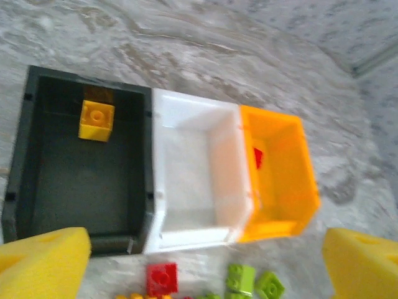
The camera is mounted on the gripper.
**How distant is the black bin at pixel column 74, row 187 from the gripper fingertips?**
Approx. 23.9 cm.

